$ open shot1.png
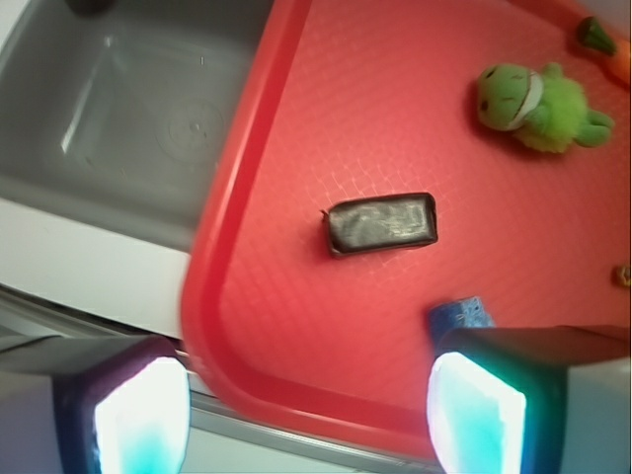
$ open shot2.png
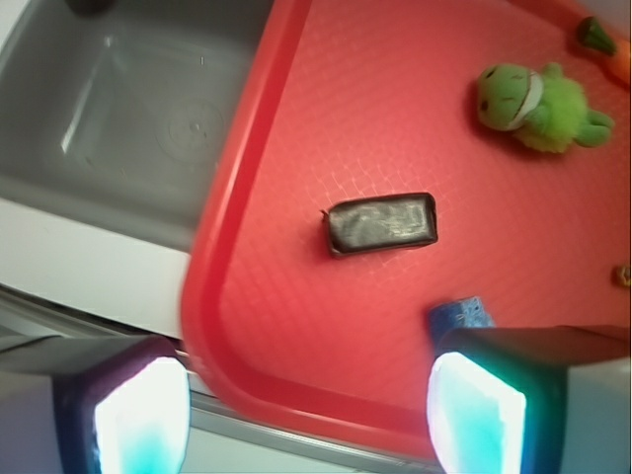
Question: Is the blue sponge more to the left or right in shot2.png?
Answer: Right

